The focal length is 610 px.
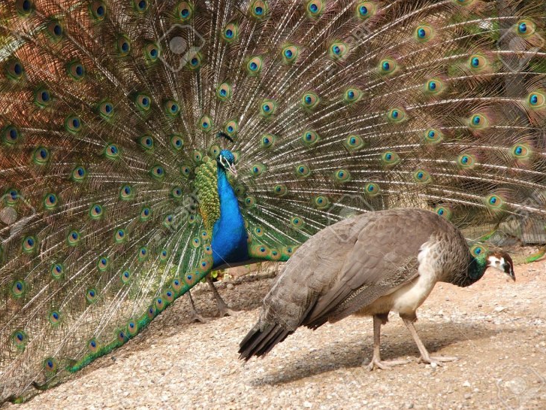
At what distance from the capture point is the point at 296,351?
15.0ft

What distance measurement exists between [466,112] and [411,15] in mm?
928

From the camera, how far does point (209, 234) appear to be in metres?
5.36

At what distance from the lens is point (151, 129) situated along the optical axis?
530 centimetres

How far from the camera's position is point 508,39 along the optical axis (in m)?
4.97

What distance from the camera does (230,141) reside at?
215 inches

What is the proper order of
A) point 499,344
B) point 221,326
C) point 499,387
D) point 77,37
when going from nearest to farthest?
1. point 499,387
2. point 499,344
3. point 77,37
4. point 221,326

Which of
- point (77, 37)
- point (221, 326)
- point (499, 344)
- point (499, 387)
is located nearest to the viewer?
point (499, 387)

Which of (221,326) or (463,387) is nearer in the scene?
(463,387)

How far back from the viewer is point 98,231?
5.06m

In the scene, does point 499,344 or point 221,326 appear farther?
point 221,326

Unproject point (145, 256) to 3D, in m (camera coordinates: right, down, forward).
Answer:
(-1.09, 0.44, 5.21)

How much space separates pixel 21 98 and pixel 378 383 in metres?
3.24

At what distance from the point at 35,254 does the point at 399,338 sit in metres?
2.89

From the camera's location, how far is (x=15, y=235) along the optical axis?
471 cm

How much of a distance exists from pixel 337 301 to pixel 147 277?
6.99 feet

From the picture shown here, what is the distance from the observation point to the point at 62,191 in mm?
4912

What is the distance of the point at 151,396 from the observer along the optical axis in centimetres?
436

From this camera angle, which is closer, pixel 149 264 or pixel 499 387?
pixel 499 387

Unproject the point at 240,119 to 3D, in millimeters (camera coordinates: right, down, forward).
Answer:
(-290, -767, 5464)

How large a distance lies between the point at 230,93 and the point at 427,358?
2.82 m

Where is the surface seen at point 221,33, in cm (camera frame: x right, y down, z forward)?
(-45, -148, 527)

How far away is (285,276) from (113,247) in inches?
77.7
